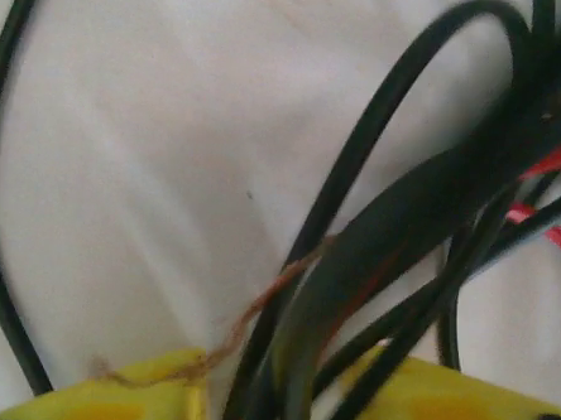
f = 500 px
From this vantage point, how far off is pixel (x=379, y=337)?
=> 8.3 cm
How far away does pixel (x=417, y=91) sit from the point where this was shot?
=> 9.6 cm
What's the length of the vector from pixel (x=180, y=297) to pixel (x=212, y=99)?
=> 3.7 cm
